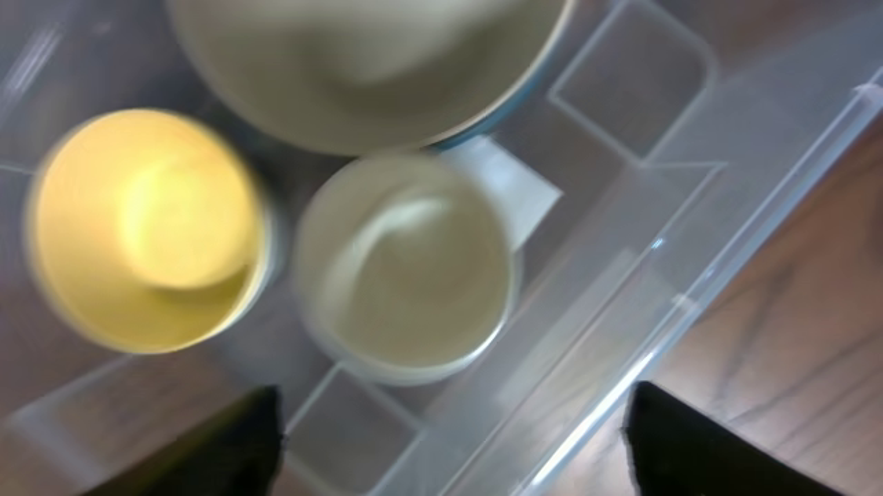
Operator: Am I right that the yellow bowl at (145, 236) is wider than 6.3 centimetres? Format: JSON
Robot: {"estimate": true}
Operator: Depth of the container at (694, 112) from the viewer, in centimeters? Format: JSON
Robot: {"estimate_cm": 26.1}
